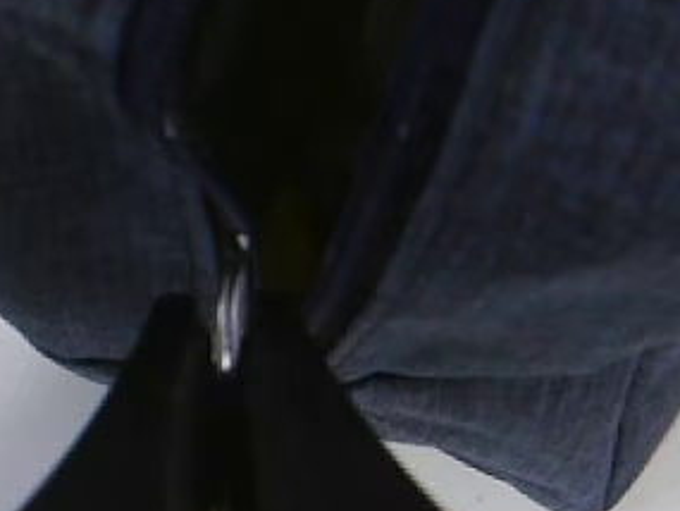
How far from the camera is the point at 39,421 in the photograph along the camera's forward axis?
0.961 ft

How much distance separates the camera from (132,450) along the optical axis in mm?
88

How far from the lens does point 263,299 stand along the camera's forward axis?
115 mm

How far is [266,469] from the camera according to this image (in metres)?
0.087

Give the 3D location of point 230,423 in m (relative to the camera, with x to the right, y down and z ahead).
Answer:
(-0.010, 0.015, 0.104)

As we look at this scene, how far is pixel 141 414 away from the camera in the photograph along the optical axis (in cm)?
9.2

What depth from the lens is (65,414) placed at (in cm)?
29.3

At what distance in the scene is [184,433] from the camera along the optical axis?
9.2 cm

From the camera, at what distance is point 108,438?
0.090m

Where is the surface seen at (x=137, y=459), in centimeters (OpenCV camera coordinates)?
(-1.5, 1.5, 8.7)

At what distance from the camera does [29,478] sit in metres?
0.289
